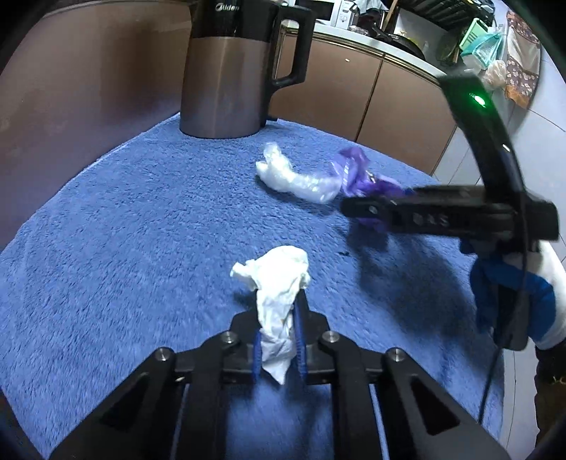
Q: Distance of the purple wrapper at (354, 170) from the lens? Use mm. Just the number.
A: 204
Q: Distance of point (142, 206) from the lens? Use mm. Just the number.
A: 183
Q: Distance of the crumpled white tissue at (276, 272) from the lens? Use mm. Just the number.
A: 120
